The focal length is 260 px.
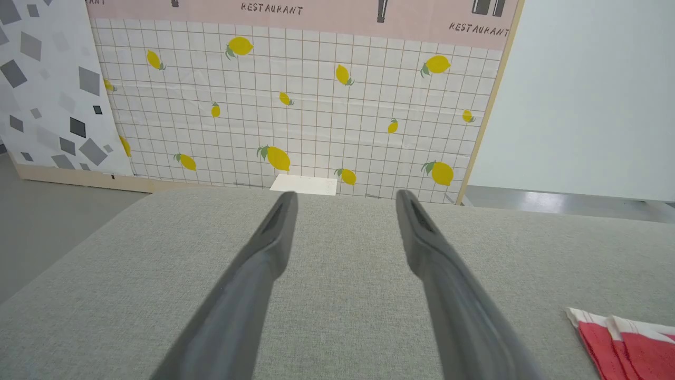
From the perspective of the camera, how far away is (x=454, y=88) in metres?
0.79

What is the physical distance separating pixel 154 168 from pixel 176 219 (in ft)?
2.59

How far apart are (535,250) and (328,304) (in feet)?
0.92

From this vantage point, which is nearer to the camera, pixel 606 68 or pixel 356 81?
pixel 356 81

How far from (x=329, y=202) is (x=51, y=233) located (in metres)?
1.02

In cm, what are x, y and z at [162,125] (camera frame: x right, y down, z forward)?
(-60.5, -19.1, 89.1)

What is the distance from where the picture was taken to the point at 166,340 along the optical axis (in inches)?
7.90

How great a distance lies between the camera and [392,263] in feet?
0.95

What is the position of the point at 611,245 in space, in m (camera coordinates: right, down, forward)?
(0.399, 0.095, 0.351)

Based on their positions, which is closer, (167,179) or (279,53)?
(279,53)

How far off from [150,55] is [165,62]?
4.9 centimetres

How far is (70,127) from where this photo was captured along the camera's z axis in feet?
2.98

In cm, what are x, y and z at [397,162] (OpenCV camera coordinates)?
(21.8, -6.3, 91.0)

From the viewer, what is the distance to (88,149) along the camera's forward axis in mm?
951

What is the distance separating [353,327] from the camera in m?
0.22

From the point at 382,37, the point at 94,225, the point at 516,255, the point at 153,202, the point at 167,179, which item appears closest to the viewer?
the point at 516,255

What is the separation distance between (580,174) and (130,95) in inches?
70.75

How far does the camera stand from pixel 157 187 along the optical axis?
3.319 ft

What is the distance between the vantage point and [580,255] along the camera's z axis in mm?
323

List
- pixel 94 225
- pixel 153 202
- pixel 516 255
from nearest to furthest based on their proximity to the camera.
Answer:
pixel 516 255, pixel 153 202, pixel 94 225

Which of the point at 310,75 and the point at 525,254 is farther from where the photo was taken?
the point at 310,75

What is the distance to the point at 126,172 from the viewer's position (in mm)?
992

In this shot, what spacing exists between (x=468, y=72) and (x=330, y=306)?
2.631ft
